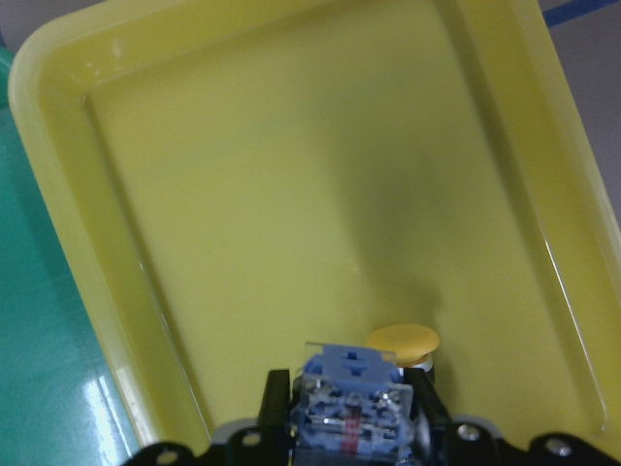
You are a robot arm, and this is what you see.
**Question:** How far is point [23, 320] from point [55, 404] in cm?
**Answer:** Around 4.9cm.

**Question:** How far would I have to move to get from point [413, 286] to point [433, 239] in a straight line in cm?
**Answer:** Around 2.9cm.

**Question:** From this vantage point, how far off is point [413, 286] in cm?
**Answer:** Around 25.4cm.

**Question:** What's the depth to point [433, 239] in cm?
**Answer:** Around 25.4cm.

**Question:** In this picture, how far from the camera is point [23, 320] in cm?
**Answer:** Around 24.5cm.

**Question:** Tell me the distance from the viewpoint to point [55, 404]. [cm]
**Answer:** Around 24.6cm.

